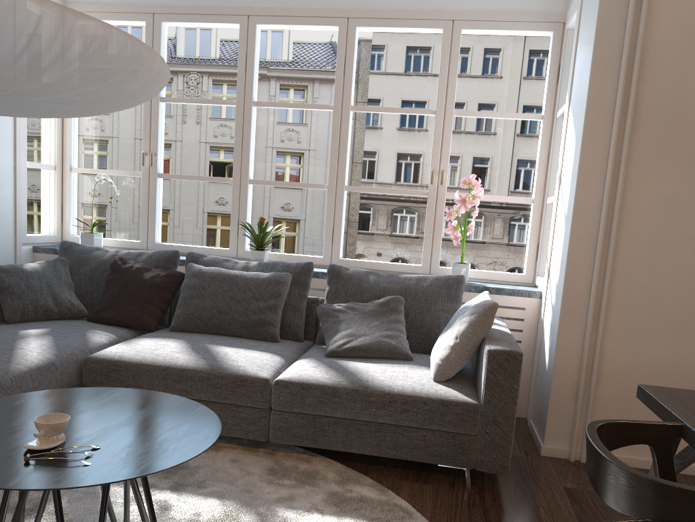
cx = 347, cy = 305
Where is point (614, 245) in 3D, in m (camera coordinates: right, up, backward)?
(1.32, 0.30, -2.96)

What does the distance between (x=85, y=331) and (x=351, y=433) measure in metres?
1.64

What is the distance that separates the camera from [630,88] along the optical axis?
2887 millimetres

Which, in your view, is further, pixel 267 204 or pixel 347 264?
pixel 267 204

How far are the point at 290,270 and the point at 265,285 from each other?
22cm

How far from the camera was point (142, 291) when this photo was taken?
3.56 meters

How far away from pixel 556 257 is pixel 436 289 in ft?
2.24

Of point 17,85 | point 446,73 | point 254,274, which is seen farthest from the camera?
point 446,73

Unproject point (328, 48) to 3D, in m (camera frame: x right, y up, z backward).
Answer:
(-1.84, 24.47, -57.10)

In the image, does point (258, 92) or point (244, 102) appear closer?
point (244, 102)

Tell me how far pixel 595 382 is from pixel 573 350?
19 centimetres

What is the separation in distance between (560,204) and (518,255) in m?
53.3

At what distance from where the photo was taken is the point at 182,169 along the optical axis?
2422 inches

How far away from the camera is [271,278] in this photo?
139 inches

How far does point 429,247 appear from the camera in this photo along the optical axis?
4.07m

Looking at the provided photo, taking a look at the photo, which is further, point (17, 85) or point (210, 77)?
point (210, 77)

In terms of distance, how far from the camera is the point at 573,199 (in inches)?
118

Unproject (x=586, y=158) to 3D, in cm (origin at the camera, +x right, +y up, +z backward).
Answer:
(118, 73, -296)

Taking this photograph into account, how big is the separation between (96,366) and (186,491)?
0.86 metres

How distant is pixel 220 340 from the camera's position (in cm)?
333

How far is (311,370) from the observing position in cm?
289

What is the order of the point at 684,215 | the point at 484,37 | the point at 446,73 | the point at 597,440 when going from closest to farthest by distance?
1. the point at 597,440
2. the point at 684,215
3. the point at 446,73
4. the point at 484,37

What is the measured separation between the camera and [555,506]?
259 centimetres
